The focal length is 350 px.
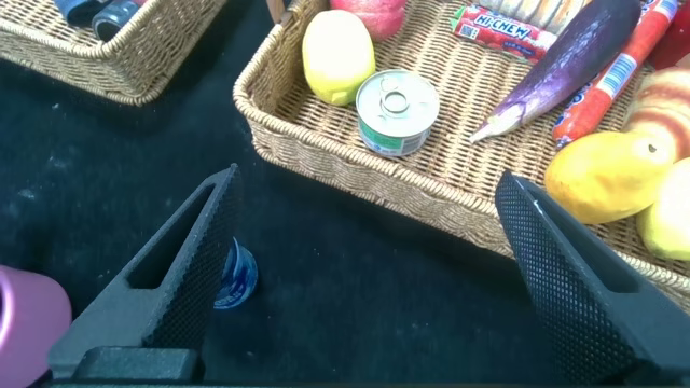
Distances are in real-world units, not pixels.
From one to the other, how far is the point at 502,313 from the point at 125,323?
0.259 metres

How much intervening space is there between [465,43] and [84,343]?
0.384 meters

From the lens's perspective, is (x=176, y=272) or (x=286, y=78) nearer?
(x=176, y=272)

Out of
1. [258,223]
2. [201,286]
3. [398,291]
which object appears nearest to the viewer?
[201,286]

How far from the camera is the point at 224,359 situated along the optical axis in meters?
0.249

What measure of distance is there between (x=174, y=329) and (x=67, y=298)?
244 millimetres

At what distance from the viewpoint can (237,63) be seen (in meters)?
0.352

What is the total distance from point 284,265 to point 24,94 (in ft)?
1.012

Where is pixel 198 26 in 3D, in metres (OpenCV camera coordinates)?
(-0.148, -0.176, 0.357)

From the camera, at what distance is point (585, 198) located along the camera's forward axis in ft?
0.813

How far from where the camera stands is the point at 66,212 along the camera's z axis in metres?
0.289

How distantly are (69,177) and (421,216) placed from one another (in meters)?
0.303

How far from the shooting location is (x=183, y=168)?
1.006ft

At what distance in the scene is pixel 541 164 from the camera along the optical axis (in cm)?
30.6

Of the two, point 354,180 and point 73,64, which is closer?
point 354,180

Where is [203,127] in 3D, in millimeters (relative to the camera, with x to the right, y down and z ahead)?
(-129, -64, 322)

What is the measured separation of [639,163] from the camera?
0.218 metres

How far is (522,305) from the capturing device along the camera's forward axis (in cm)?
26.3

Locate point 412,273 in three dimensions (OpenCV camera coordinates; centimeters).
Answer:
(5.4, 5.9, 27.3)

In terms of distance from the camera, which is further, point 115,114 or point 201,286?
point 115,114

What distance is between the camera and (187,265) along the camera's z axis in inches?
3.29

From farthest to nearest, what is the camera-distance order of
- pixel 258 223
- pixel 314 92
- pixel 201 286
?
pixel 314 92 > pixel 258 223 > pixel 201 286

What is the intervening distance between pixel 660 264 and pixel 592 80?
0.159 m
